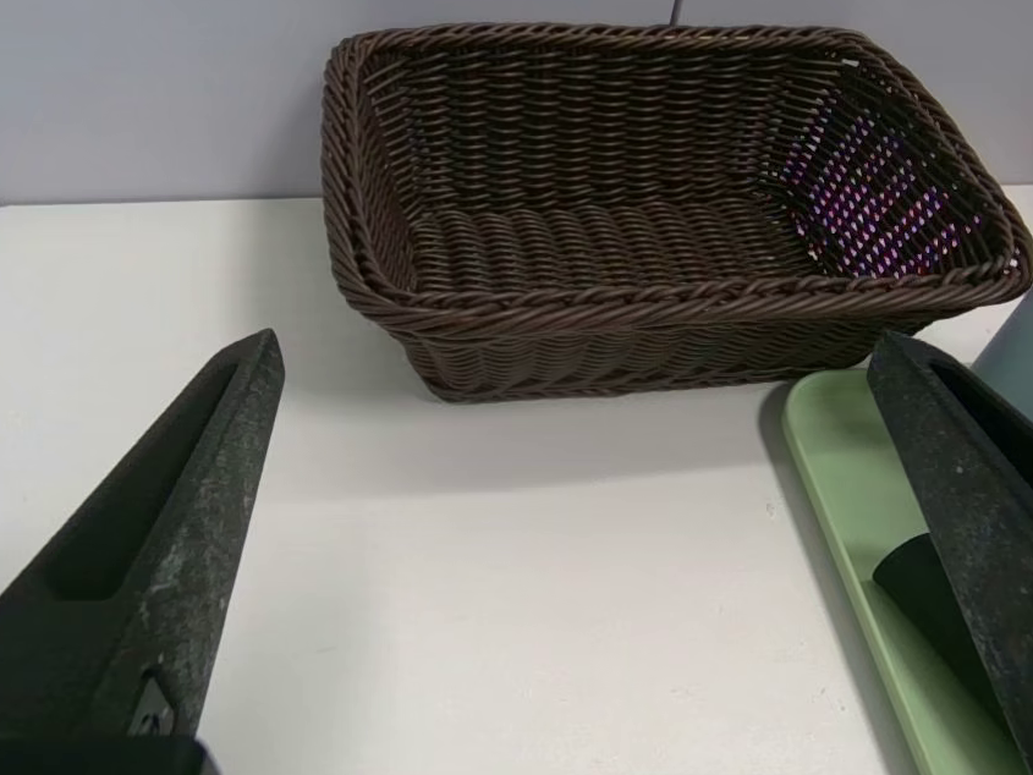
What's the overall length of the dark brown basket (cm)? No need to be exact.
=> approximately 30 cm
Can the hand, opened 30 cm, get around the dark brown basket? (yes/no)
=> yes
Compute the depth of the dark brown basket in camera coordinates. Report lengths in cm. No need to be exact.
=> approximately 47 cm
